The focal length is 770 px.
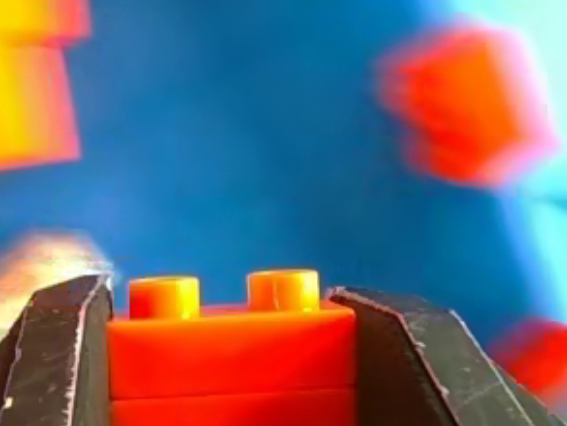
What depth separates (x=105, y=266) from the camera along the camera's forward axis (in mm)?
151

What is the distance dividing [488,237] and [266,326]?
0.335ft

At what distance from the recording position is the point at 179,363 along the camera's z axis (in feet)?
0.306

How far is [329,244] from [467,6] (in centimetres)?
5.8

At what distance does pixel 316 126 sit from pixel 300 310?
0.261 feet

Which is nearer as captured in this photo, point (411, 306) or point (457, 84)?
point (411, 306)

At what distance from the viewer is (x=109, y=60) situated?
5.93 inches

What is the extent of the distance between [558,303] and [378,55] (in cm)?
7.0

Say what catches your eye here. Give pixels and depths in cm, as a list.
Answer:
- small orange brick (231, 409): 9.3 cm

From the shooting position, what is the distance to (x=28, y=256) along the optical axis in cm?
14.4

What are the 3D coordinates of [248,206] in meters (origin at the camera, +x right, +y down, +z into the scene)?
(-0.008, -0.001, 0.166)

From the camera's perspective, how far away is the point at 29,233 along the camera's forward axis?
5.68 inches

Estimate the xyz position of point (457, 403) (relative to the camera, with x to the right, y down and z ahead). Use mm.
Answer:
(16, 18, 72)

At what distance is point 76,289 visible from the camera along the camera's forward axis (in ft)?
0.314

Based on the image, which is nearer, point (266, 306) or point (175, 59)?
point (266, 306)

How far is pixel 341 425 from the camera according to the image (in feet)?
0.313

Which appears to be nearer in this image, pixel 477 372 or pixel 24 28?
pixel 477 372

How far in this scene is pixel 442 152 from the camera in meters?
0.177
